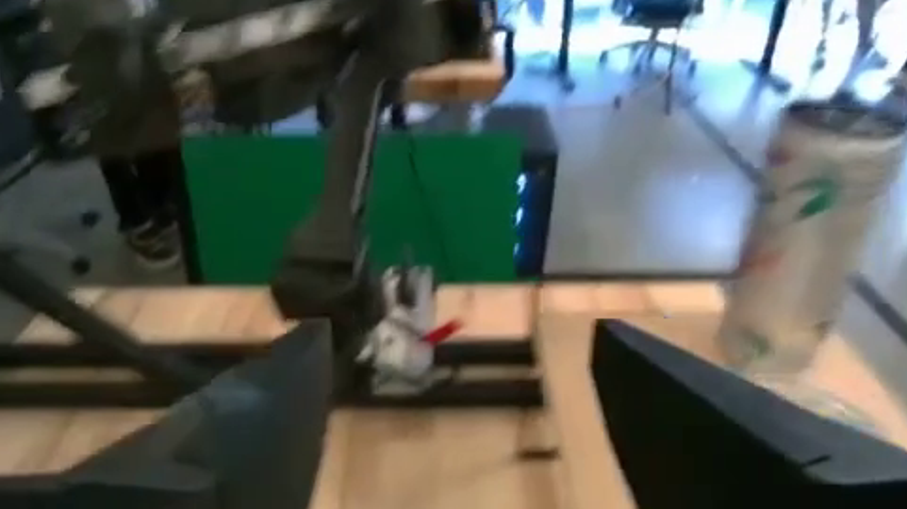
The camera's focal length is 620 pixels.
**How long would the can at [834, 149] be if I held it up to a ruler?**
15.7cm

